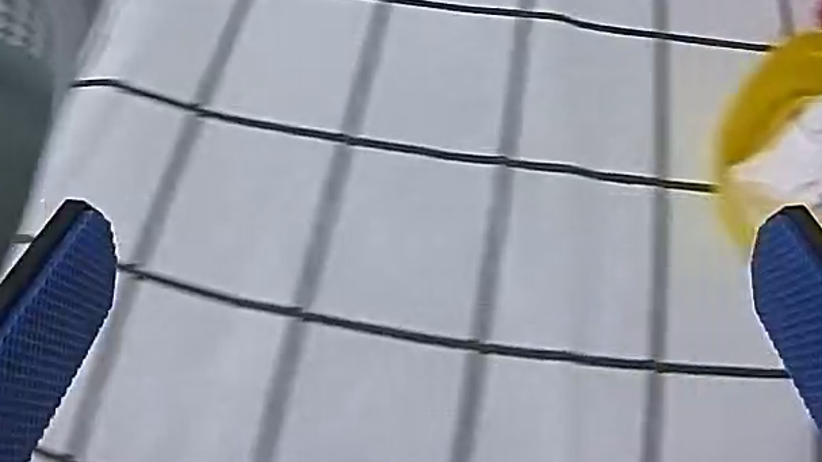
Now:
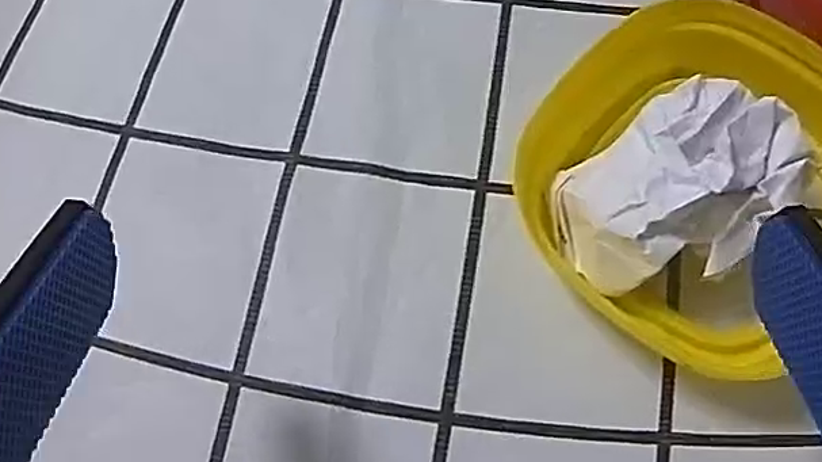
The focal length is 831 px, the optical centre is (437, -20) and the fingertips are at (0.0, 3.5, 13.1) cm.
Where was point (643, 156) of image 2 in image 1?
[808, 147]
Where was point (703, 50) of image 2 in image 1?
out of view
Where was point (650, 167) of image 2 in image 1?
[817, 155]
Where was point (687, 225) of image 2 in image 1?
out of view
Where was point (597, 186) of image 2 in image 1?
[774, 171]
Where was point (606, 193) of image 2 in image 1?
[783, 175]
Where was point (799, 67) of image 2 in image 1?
out of view
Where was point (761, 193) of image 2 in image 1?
out of view
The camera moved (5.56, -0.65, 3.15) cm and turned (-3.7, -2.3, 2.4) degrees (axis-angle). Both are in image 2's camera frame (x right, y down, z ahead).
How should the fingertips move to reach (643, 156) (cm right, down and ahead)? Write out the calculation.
Same point in image 1: (808, 147)
Lens distortion: too large to triangulate
Depth ≈ 14.0 cm
Right of the camera ≈ 3.6 cm
Down from the camera ≈ 3.1 cm
Offset = (right, down, depth) - fingertips = (3.6, 3.1, 14.0) - (0.0, 3.5, 13.1) = (3.6, -0.4, 0.9) cm
Would the fingertips close on that exact spot? maybe
